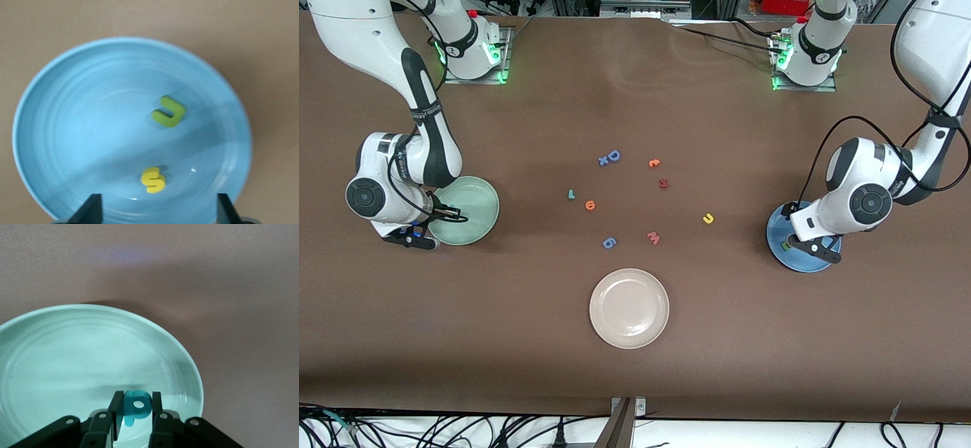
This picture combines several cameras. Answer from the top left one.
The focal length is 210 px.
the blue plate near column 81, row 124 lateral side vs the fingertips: Left
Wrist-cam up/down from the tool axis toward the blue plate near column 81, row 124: Up
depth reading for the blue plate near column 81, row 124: 18.4 centimetres
